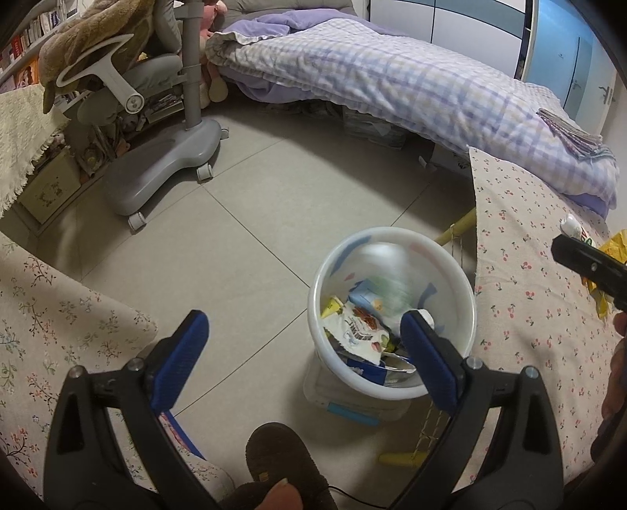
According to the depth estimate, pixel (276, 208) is 0.717 m from the camera.
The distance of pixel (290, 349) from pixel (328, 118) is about 1.016 m.
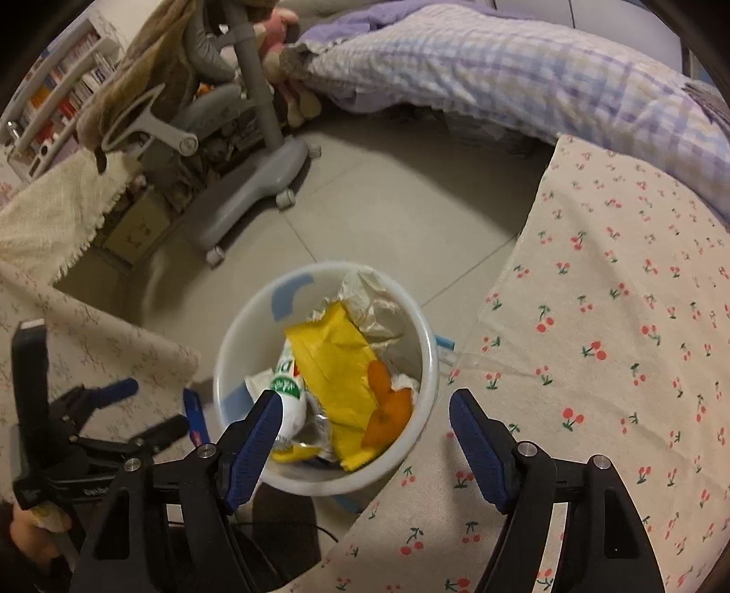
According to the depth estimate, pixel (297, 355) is 0.211 m from the camera.
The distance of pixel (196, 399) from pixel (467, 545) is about 0.696 m.
